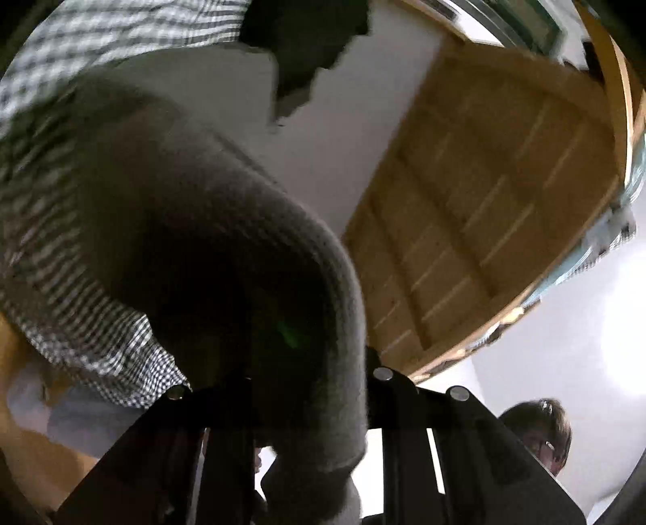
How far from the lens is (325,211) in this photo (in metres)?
1.765

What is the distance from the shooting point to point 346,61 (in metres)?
1.047

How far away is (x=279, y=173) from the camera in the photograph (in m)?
1.483

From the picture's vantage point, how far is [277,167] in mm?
1459
